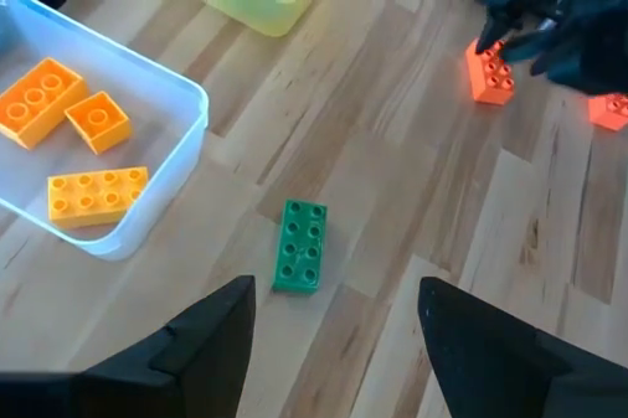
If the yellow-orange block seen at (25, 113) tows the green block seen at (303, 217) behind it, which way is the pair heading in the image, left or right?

left

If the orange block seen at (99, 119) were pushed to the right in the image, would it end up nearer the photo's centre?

yes

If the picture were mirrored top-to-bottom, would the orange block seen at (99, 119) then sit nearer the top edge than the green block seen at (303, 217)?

no

